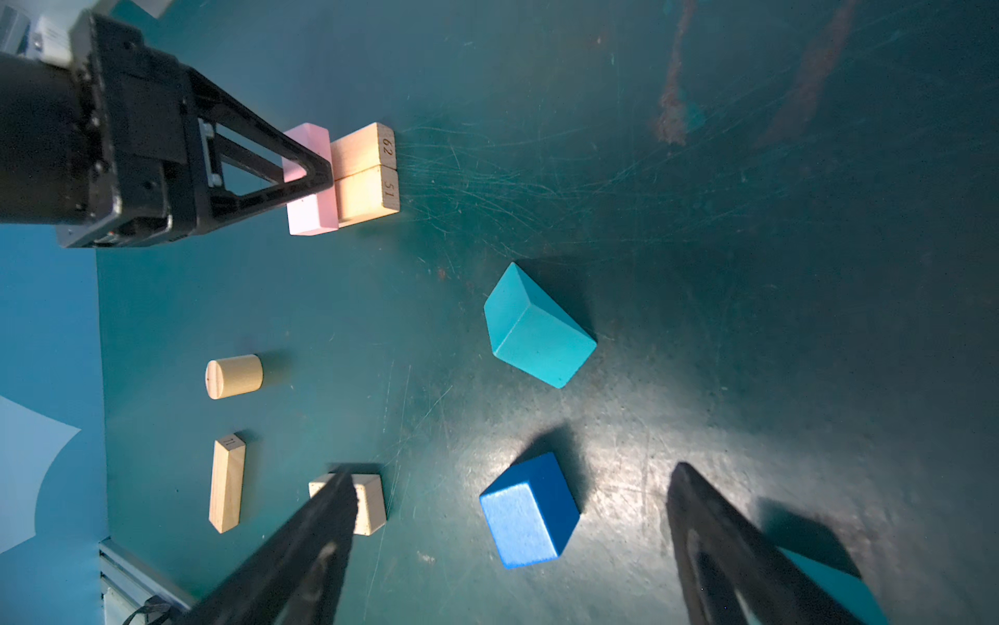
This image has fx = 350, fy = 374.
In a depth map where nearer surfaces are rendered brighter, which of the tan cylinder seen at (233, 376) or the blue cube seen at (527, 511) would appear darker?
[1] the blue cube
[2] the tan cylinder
2
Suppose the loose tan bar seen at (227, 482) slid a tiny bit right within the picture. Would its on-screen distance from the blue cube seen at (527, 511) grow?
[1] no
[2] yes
1
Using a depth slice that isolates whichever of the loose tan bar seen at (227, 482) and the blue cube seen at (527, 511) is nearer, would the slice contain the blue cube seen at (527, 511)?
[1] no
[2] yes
2
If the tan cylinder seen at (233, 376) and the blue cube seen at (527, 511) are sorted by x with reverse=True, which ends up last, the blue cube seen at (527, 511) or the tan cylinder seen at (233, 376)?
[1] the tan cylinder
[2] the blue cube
1
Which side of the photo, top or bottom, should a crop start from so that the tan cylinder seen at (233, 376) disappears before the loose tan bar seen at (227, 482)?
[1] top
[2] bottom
1
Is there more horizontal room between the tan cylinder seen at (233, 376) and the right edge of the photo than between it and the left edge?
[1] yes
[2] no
1
